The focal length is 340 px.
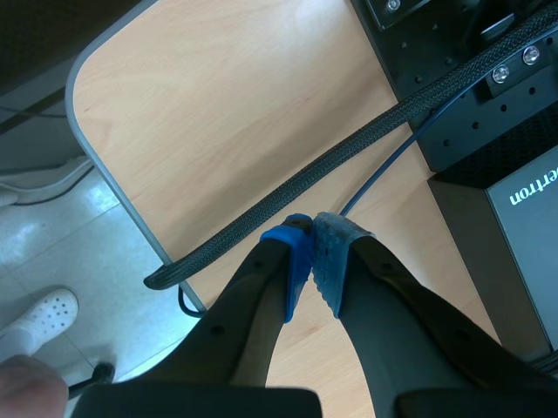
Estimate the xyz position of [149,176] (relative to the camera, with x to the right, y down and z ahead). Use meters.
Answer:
(-0.109, -0.032, 0.281)

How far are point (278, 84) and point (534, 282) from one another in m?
0.251

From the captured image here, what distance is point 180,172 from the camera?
28.4cm

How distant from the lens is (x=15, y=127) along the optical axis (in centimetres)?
51.2

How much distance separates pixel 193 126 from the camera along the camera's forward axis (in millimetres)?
279

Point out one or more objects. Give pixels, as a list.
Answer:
- braided cable (335,155)

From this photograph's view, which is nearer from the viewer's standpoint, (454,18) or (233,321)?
(233,321)

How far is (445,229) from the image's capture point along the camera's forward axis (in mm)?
318

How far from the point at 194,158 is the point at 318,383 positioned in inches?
9.52

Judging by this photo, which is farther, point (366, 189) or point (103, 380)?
point (103, 380)

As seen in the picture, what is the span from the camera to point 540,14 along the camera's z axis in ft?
0.723

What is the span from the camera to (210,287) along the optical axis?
11.89 inches

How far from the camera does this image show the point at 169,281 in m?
0.283

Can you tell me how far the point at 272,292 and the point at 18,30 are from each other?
1.483ft

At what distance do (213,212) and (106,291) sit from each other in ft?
2.883

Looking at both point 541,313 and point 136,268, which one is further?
point 136,268

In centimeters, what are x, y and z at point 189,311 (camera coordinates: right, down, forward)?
(-8.5, 8.9, 31.5)

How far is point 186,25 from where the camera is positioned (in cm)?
26.5
